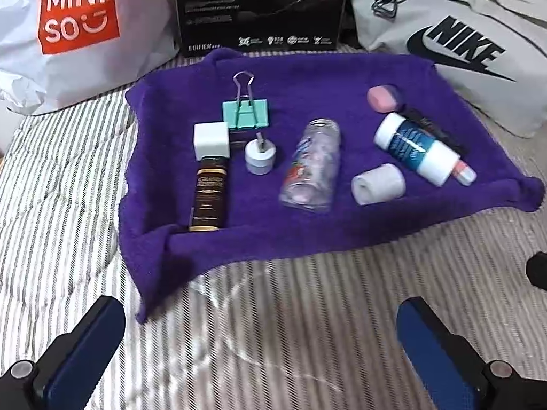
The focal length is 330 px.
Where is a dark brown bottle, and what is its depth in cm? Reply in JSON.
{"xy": [209, 194], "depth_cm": 25.2}
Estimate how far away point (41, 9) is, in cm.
22.9
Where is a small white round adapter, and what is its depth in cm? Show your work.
Pixel: (259, 156)
Edges: (260, 133), (260, 174)
Span in pixels = 174 − 133 = 41 px
Real span ≈ 3.4 cm
Depth = focal length × real span ÷ span in pixels = 330 × 3.4 ÷ 41 = 27.4 cm
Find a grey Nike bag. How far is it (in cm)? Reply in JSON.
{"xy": [480, 49], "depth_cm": 29.3}
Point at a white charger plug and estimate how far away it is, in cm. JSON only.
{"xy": [211, 140], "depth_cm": 26.6}
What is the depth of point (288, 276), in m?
0.230
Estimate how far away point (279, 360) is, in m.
0.196
